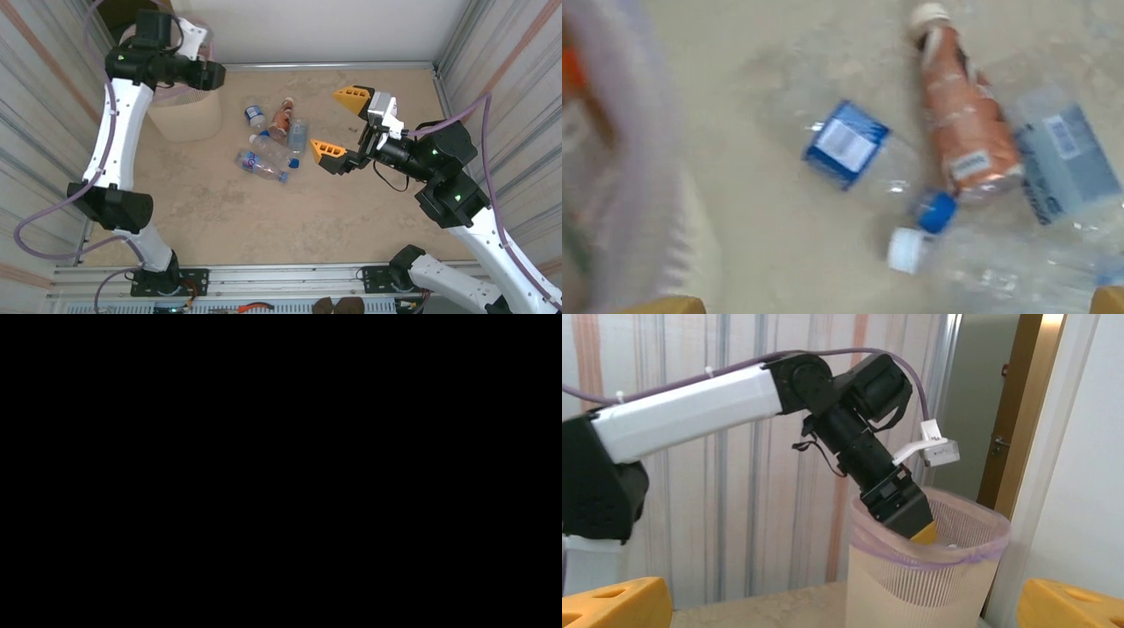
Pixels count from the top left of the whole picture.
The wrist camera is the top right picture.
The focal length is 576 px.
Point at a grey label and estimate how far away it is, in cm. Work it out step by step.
Pixel: (1071, 163)
Endpoints: (1042, 119), (1082, 211)
Size in pixels = √((1082 − 1042)² + (211 − 119)²) = 100 px
True size ≈ 7.1 cm
Depth = focal length × true size ÷ size in pixels = 576 × 7.1 ÷ 100 = 40.9 cm
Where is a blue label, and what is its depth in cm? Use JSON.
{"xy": [848, 142], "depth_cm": 39.8}
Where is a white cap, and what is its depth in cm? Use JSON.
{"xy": [905, 250], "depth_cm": 40.2}
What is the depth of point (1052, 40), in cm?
51.5
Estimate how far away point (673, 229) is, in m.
0.133
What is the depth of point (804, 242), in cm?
42.3
